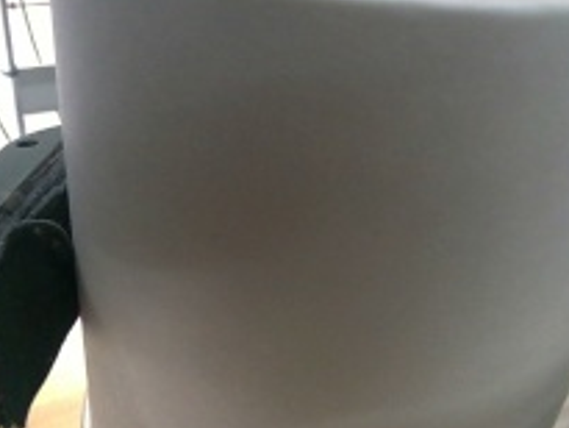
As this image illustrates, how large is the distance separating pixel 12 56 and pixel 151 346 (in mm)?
1736

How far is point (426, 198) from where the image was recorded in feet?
0.162

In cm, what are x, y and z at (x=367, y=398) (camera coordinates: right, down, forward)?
(0.9, 1.9, 6.3)

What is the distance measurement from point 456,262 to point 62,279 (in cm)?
5.7

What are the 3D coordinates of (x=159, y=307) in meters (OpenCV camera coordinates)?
(-0.013, 0.010, 0.063)

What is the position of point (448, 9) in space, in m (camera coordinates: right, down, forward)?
(0.011, -0.014, 0.041)

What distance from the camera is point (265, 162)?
0.049m

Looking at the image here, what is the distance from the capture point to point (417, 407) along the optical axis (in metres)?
0.065

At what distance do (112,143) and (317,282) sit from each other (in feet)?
0.076

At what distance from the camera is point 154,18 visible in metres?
0.046

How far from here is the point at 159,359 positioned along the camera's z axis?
6.8cm

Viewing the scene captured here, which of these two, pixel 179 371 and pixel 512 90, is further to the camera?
pixel 179 371

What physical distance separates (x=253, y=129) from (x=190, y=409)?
0.037 meters

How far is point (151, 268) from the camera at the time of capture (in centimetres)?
6.1

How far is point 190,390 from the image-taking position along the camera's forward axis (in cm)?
6.8

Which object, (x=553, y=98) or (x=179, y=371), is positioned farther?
(x=179, y=371)

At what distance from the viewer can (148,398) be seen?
7.3cm

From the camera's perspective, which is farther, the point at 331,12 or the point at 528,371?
the point at 528,371

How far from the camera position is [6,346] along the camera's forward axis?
0.075 meters
